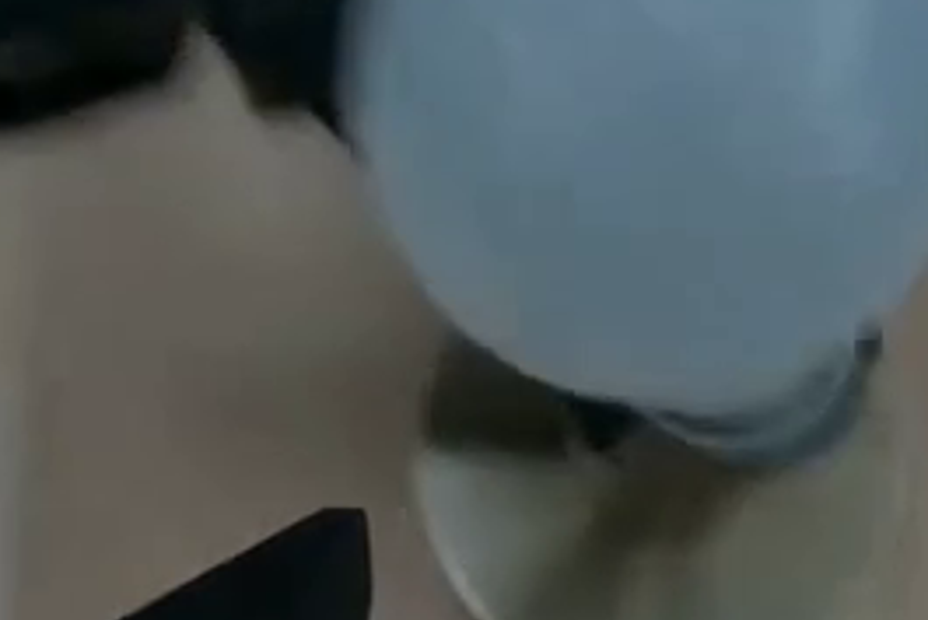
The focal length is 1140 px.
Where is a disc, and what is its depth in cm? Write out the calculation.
Location: (663, 569)
Edge pixels: (423, 515), (886, 567)
Span in the image = √((886 − 423)² + (567 − 515)²) = 466 px
Physical span ≈ 9.4 cm
Distance from the camera = focal length × physical span ÷ span in the image = 1140 × 9.4 ÷ 466 = 23.0 cm
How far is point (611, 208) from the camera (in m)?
0.101
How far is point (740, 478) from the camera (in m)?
0.233
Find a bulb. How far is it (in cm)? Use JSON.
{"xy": [663, 54], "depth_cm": 9.6}
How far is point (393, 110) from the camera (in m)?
0.104
